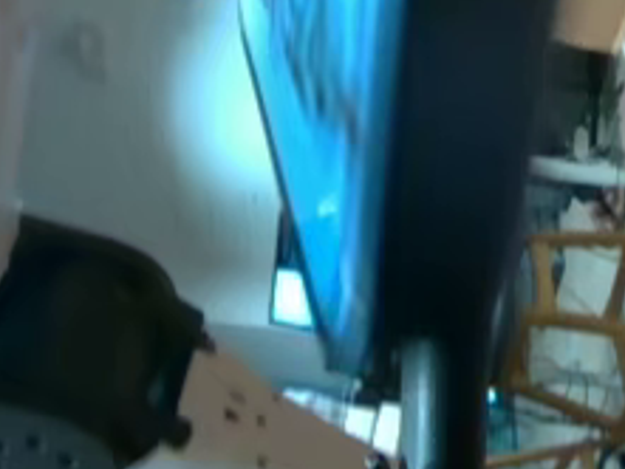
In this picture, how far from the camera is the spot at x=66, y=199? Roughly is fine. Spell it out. four thousand twenty-seven millimetres
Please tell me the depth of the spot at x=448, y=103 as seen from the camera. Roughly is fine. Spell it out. sixty-three millimetres
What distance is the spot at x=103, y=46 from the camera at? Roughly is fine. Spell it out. three thousand five hundred eighty-eight millimetres
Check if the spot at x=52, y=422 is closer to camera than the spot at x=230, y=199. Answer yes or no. yes
